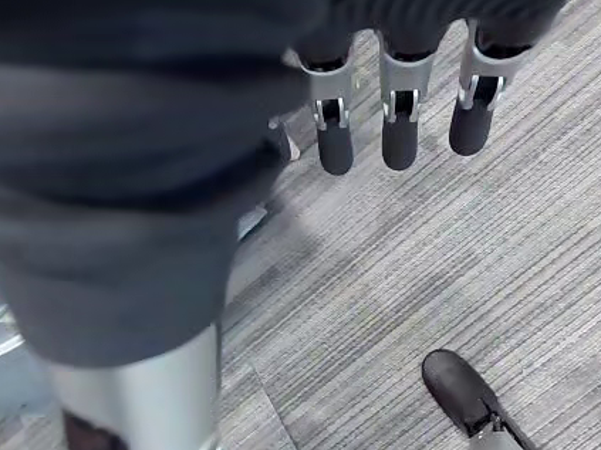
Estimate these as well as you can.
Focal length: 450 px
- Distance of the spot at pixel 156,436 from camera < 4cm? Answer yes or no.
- no
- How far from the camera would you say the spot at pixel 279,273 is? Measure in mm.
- 700mm
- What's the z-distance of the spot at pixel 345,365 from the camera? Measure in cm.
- 62.1cm
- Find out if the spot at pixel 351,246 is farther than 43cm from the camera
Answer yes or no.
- yes
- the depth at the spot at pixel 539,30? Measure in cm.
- 10.0cm
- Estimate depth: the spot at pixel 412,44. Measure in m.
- 0.119m
